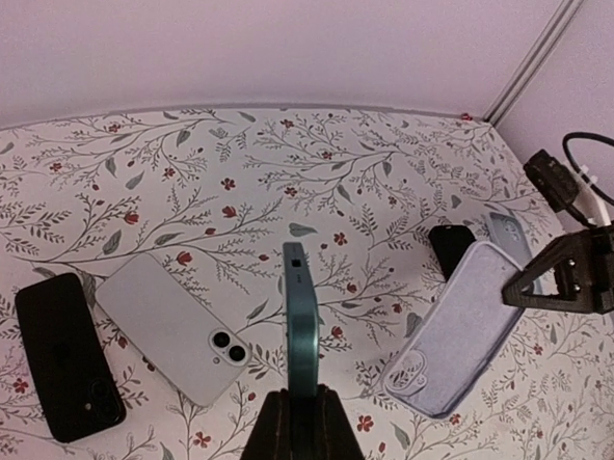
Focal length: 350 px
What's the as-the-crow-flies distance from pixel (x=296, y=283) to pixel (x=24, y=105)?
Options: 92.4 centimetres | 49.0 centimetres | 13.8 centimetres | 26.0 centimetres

49.0 centimetres

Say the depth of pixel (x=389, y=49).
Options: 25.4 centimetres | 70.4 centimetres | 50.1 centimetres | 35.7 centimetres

50.1 centimetres

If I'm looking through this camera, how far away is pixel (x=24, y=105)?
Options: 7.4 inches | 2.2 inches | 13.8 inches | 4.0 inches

13.8 inches

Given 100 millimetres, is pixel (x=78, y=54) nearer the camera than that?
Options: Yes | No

No

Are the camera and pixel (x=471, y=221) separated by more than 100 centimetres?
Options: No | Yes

No

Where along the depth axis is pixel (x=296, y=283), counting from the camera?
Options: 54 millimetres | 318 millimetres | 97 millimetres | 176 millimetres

97 millimetres

